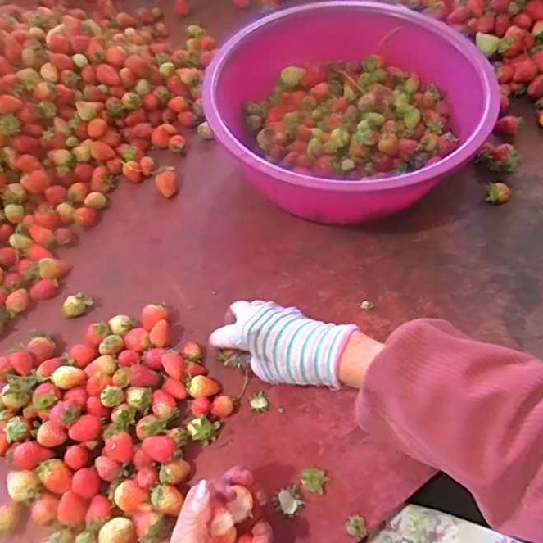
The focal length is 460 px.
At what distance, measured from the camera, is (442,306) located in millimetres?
509

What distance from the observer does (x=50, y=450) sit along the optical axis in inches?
16.89

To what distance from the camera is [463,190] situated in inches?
23.42

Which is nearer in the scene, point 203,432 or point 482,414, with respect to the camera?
point 482,414

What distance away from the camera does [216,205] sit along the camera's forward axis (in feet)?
1.990

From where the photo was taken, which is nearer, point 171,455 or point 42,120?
point 171,455

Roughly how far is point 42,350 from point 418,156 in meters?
0.487

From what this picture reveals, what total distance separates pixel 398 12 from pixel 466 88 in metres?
0.142

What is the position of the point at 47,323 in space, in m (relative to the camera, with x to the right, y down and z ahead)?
(-0.254, 0.059, 0.523)

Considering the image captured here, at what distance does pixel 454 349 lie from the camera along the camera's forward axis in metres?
0.342

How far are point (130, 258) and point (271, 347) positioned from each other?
25.6 centimetres

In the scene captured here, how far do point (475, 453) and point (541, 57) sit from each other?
60.6 centimetres

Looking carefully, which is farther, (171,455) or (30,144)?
(30,144)

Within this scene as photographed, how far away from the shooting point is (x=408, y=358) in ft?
1.119

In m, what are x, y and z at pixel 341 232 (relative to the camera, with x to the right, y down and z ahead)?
(0.089, -0.050, 0.579)

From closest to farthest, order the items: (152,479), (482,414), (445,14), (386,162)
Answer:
(482,414)
(152,479)
(386,162)
(445,14)

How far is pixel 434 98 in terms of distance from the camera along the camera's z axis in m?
0.613

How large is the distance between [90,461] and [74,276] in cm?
22.2

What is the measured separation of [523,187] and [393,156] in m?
0.179

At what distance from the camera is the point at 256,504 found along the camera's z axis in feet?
1.212

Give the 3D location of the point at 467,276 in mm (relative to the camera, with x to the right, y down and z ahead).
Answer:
(230, 6, 536)

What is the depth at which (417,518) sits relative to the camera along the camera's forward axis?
439 mm

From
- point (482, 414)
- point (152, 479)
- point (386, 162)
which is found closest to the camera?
point (482, 414)
